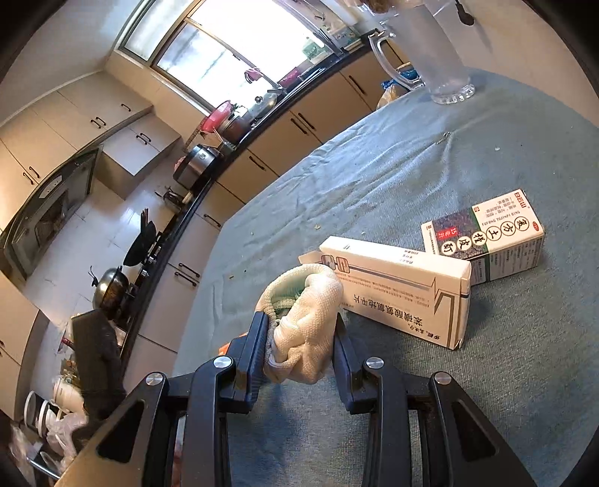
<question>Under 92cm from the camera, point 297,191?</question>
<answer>Yep.</answer>
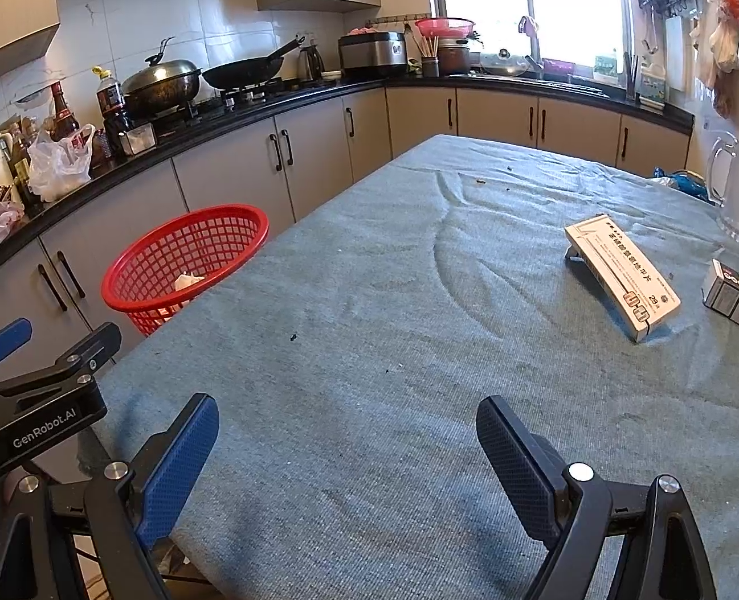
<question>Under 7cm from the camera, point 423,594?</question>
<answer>Nope.</answer>
